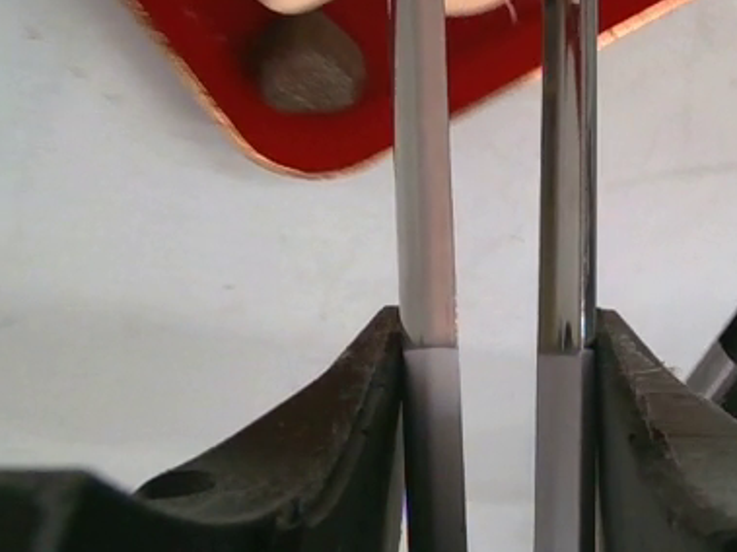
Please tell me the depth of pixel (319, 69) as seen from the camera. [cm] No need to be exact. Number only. 24
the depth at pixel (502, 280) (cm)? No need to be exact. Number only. 33
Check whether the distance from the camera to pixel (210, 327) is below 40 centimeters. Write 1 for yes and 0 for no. 1
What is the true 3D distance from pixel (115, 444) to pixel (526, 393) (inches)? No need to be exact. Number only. 7
